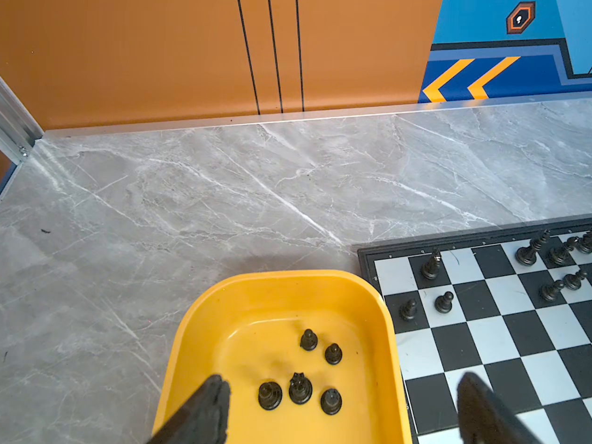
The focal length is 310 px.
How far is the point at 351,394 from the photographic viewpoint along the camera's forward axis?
270mm

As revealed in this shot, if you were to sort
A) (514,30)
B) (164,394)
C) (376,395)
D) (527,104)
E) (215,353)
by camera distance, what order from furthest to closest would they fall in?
1. (527,104)
2. (514,30)
3. (215,353)
4. (376,395)
5. (164,394)

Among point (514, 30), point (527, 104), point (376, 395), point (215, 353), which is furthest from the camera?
point (527, 104)

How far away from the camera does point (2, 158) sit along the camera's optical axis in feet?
1.625

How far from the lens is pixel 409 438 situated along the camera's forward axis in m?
0.196

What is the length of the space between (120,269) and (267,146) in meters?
0.225

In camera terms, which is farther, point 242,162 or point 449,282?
point 242,162

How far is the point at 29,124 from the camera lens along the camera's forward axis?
1.701 feet

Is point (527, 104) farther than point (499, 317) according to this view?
Yes

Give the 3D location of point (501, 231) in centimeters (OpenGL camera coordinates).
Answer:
(23.2, -1.0, -32.6)

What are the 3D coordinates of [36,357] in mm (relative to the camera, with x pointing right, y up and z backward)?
(-226, -112, -323)

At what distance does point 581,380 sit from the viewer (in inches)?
9.36

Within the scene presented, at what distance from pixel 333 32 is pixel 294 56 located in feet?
0.213

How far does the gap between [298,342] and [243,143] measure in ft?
0.914

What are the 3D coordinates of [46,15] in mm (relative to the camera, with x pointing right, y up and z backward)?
(-291, 231, -418)

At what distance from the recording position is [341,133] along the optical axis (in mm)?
465

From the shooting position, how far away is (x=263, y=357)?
0.295 meters

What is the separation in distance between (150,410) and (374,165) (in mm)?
344

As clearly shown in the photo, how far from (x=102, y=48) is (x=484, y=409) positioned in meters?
0.542

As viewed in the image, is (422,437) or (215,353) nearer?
(422,437)

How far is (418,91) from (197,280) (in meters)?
0.439

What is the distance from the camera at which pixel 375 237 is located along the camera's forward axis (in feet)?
1.180

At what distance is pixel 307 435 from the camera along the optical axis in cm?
25.8
